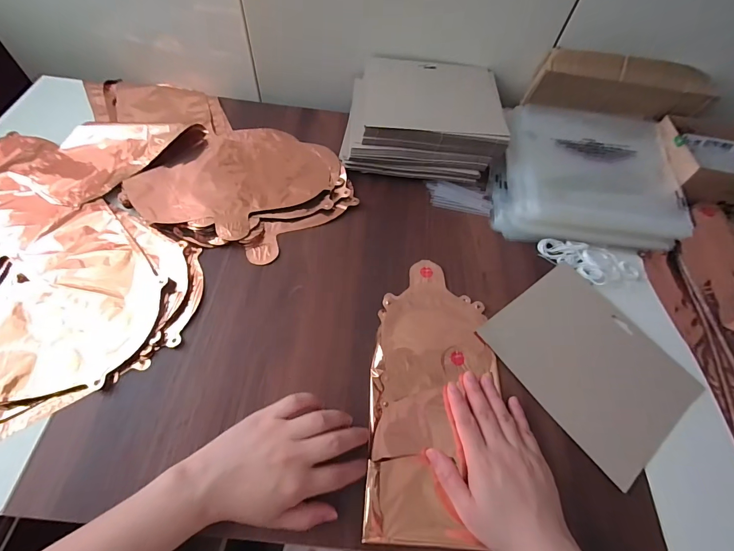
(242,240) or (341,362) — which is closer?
(341,362)

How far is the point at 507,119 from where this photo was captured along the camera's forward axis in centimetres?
53.0

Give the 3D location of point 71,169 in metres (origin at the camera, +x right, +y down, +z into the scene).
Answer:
(-0.398, -0.143, 0.460)

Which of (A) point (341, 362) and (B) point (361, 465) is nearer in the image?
(B) point (361, 465)

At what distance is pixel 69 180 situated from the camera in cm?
44.8

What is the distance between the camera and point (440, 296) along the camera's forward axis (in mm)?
412

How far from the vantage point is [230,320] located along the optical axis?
376 millimetres

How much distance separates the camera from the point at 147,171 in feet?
1.525

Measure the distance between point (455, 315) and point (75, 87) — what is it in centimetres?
69.8

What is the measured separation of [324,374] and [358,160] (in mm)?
294

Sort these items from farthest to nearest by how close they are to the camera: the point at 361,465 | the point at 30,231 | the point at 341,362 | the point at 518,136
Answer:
the point at 518,136 > the point at 30,231 > the point at 341,362 > the point at 361,465

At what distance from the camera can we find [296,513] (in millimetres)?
280

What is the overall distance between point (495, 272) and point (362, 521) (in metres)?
0.306

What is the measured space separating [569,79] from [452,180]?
22.8cm

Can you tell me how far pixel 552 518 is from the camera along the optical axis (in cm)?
28.1

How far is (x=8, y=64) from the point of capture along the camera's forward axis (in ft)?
2.218

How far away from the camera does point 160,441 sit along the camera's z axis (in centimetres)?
31.3

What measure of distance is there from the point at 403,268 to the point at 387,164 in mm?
161

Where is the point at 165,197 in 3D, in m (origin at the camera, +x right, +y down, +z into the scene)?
(-0.259, -0.100, 0.441)

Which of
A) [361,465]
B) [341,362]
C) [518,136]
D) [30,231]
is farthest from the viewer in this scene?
[518,136]

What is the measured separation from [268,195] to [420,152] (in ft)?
0.704

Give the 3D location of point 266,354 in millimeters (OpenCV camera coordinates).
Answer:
(-106, 83, 360)

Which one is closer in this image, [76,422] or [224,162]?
[76,422]
